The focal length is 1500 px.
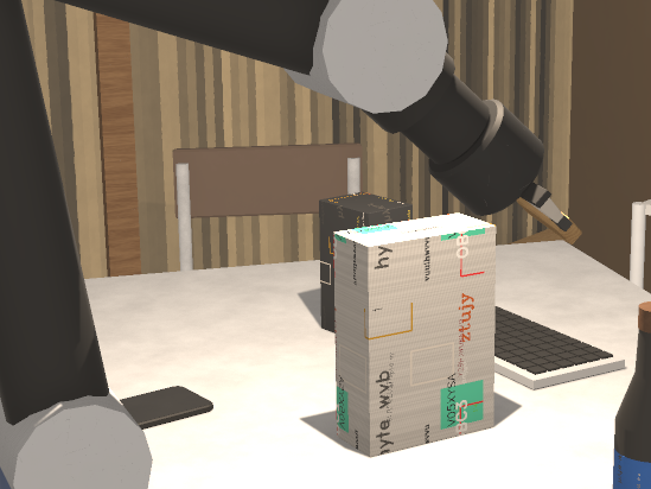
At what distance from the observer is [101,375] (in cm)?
111.4

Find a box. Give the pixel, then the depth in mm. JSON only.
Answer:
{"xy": [414, 331], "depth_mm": 1456}

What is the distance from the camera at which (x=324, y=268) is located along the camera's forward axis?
1.84m

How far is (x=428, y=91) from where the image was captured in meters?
1.15

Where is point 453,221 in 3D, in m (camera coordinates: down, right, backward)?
(-0.023, 0.128, -1.496)

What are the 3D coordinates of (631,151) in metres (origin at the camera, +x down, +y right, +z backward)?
(-0.175, 0.575, -2.805)

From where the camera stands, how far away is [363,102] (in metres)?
1.11

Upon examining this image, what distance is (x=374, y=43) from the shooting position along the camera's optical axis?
1.11 metres

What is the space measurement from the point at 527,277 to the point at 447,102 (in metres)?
0.94

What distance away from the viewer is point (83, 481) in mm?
1091

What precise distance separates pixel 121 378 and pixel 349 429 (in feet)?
1.08

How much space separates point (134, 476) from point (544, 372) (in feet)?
2.18

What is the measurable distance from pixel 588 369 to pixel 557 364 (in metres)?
0.04

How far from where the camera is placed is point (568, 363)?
1.67m

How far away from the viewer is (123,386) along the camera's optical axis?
1673 millimetres
